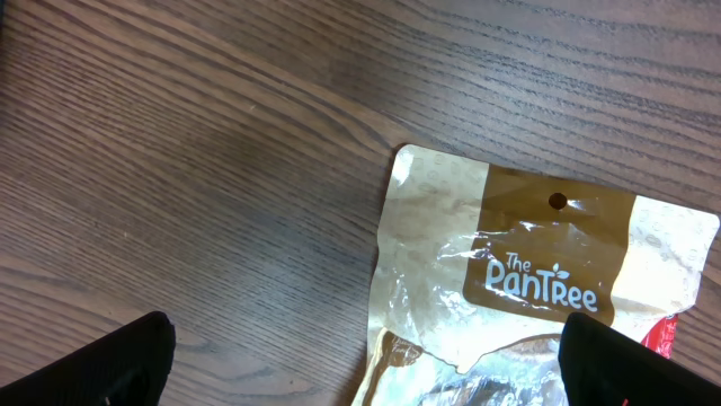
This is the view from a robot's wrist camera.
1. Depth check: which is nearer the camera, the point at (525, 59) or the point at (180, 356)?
The point at (525, 59)
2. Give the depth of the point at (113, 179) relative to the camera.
19.7cm
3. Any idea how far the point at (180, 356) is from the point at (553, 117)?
25.0cm
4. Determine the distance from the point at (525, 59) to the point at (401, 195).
8.7cm
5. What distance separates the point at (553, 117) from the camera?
17.5cm
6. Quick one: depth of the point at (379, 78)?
17.6cm
